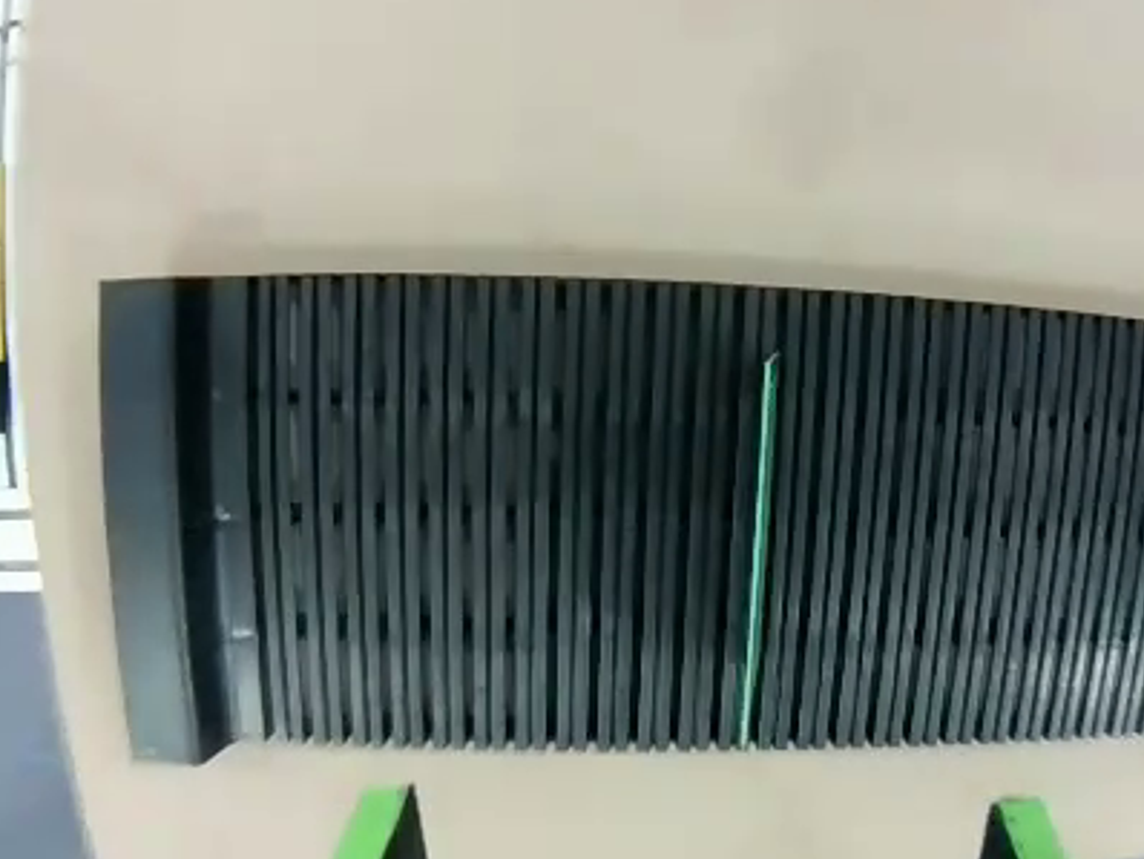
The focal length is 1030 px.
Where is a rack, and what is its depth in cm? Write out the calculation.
Pixel: (487, 518)
Edge pixels: (716, 284), (724, 747)
Span in pixels = √((724 − 716)² + (747 − 284)²) = 463 px
True span ≈ 17.5 cm
Distance from the camera = focal length × true span ÷ span in pixels = 1030 × 17.5 ÷ 463 = 38.9 cm
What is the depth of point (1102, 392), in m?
0.38
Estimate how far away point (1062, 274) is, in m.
0.39
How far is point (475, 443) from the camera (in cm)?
35.7
